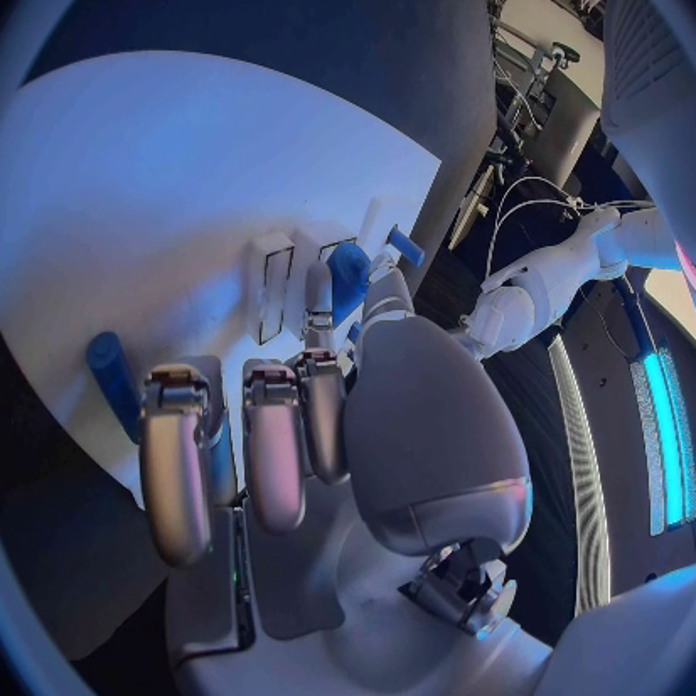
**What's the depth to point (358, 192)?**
14.9 centimeters

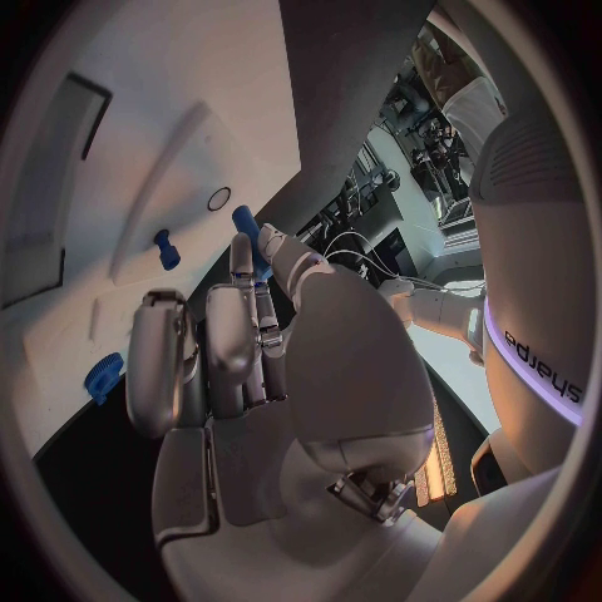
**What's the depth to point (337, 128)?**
16.8 centimeters

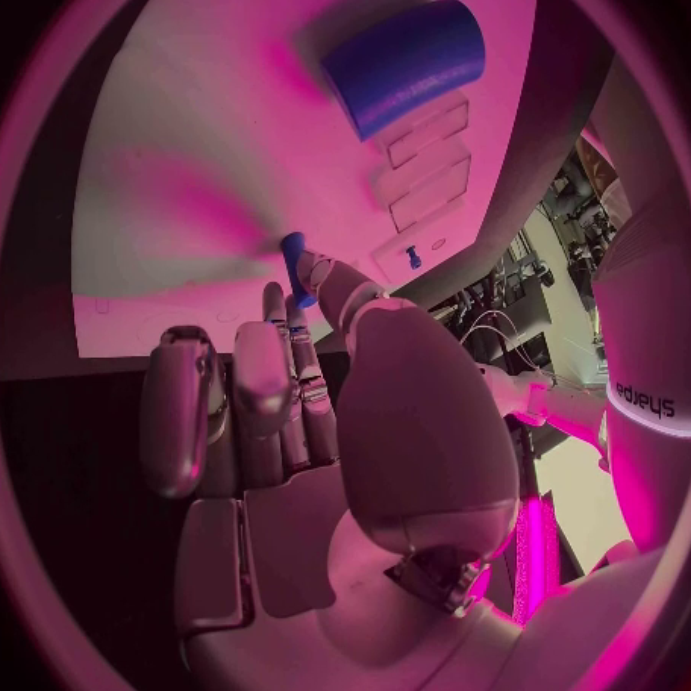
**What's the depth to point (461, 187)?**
12.4 centimeters

